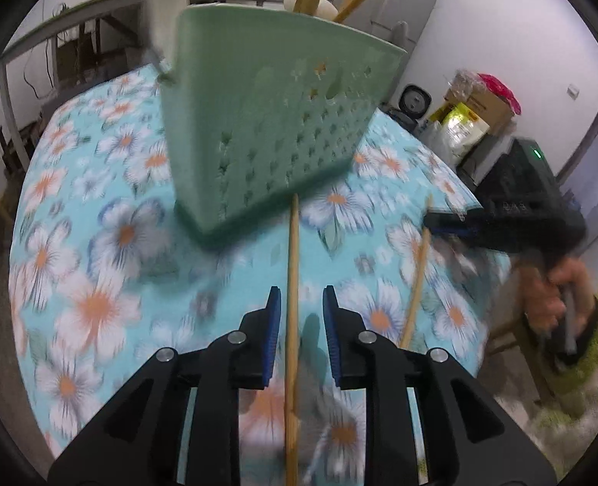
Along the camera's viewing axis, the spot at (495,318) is 18.4 centimetres out.
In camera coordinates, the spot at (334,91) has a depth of 12.4 centimetres.
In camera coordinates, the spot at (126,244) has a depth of 13.3 centimetres.
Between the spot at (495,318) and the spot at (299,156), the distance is 26.1 centimetres.
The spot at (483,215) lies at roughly 15.4 centimetres from the camera.
